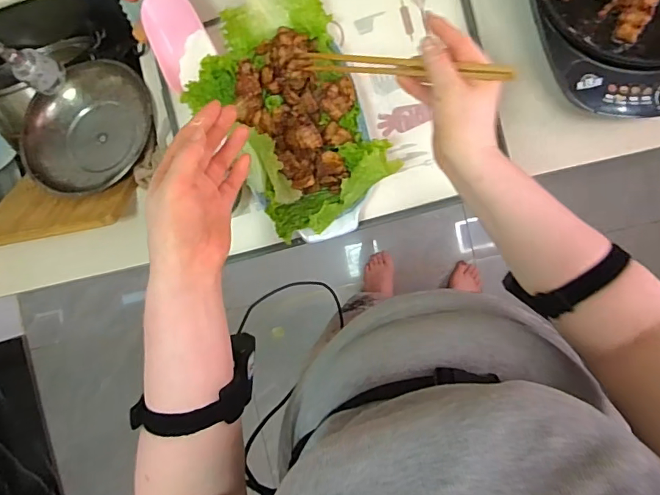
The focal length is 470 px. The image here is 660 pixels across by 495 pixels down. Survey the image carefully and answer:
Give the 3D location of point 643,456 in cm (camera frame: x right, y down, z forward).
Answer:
(17.7, 11.8, 26.5)

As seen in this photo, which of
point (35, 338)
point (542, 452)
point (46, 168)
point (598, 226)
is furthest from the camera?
point (35, 338)

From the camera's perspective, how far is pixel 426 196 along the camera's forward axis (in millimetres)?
641

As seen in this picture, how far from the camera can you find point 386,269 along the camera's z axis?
1.526 m

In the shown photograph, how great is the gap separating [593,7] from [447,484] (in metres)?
0.587

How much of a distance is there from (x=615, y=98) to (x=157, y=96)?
24.61 inches

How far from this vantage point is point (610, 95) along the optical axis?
57.4 centimetres

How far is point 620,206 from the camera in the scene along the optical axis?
1.406m

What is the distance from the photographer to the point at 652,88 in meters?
0.567

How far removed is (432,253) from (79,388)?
58.91 inches

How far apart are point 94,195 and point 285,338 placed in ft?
3.073

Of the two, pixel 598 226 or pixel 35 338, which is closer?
pixel 598 226

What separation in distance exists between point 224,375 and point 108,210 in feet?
1.233

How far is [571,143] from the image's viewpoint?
64.4 centimetres

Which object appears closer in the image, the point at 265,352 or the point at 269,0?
the point at 269,0

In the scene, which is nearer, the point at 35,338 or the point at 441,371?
the point at 441,371

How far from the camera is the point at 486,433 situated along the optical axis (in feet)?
0.947

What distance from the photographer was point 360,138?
61.5 centimetres

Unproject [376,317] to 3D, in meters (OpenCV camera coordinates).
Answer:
(0.054, 0.081, 0.544)

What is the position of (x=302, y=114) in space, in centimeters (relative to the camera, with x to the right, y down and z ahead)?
(-3.6, -17.5, 61.4)

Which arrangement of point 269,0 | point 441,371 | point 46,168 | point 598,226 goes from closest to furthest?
point 441,371 → point 269,0 → point 46,168 → point 598,226

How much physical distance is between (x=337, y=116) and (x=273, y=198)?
13.5 centimetres

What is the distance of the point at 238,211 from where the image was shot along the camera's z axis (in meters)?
0.658
